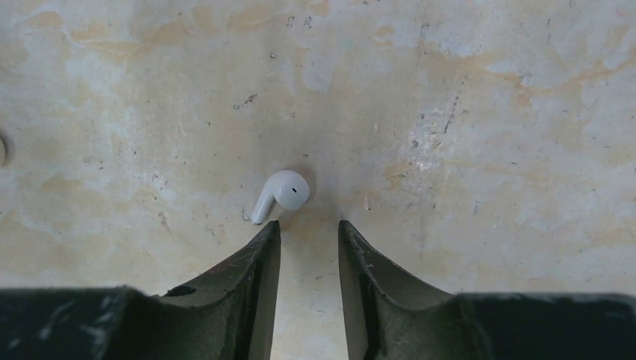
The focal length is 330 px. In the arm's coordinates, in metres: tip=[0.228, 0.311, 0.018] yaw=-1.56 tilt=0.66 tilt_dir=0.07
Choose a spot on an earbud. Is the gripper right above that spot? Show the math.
Earbud: at (286, 189)
Where the gripper would land: (309, 224)
Error right in the image ≈ -0.011 m
Error up in the image ≈ 0.018 m
Image right, in the arm's axes = (cos(yaw), sin(yaw)) = (cos(-1.56), sin(-1.56)) = (0.011, -1.000)
Image up, in the arm's axes = (-sin(yaw), cos(yaw)) = (1.000, 0.011)
Move = error right × image right + error up × image up = -0.011 × (0.011, -1.000) + 0.018 × (1.000, 0.011) = (0.018, 0.011) m
Target = tip + move = (0.228, 0.311) + (0.018, 0.011) = (0.246, 0.322) m
Length of the move = √(0.018² + 0.011²) = 0.021 m
Lined up (within 0.02 m)? 0.021 ≥ 0.02, so no
